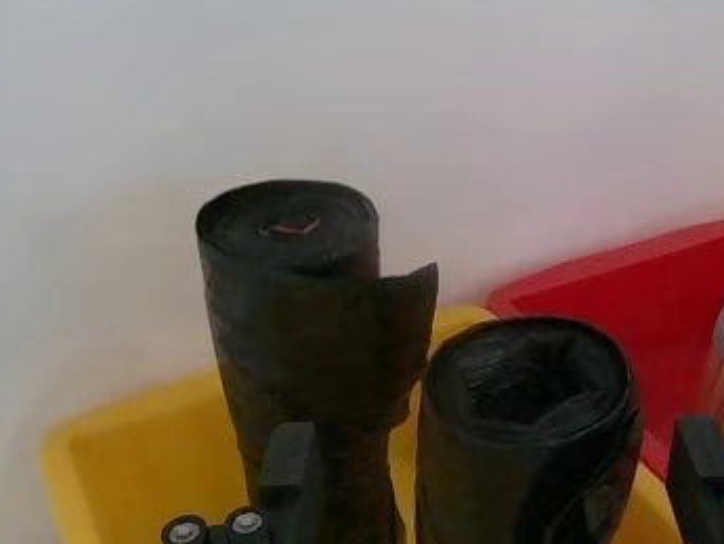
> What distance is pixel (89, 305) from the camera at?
0.292m.
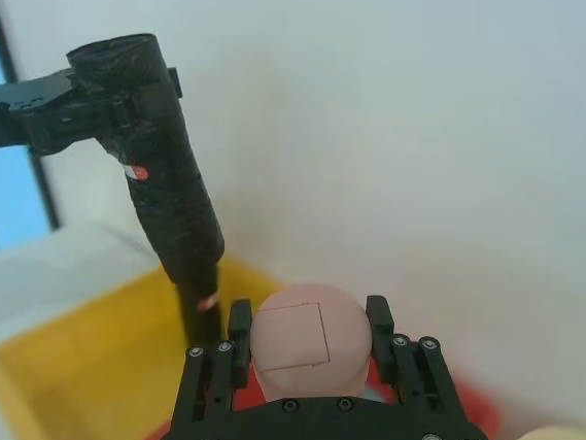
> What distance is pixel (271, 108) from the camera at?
0.362m.
